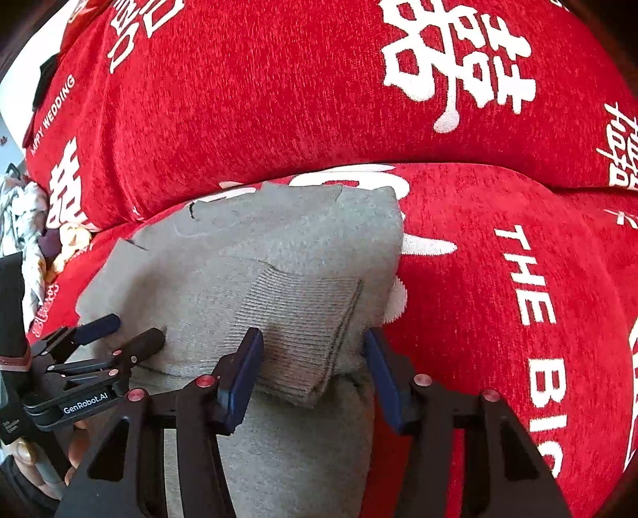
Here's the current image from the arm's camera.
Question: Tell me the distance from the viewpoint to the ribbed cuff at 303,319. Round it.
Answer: Looking through the camera, the ribbed cuff at 303,319 is about 0.14 m away.

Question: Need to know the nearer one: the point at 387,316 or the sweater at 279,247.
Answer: Of the point at 387,316 and the sweater at 279,247, the lower depth value goes to the point at 387,316.

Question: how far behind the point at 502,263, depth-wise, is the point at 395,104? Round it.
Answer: The range offset of the point at 395,104 beyond the point at 502,263 is 0.05 m.

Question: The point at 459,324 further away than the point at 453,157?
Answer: no

